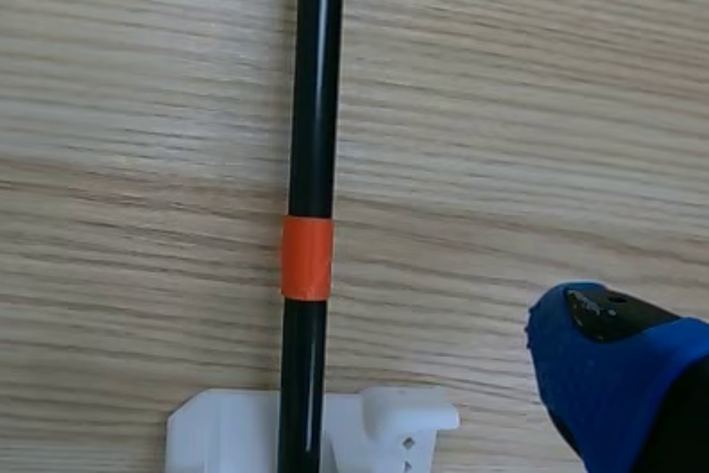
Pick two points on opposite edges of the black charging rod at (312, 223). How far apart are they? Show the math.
Actual span ≈ 1.1 cm
Edges: (286, 222), (330, 224)
Span in the image = √((330 - 286)² + (224 - 222)²) = 44 px
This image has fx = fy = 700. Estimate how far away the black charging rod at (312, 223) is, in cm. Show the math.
Distance = focal length · actual span / span in the image = 700 · 1.1 / 44 = 17.5 cm
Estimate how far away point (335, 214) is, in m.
0.21
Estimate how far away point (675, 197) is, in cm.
22.7
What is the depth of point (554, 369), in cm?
10.4
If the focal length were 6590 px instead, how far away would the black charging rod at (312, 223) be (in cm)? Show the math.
Distance = focal length · actual span / span in the image = 6590 · 1.1 / 44 = 164.8 cm
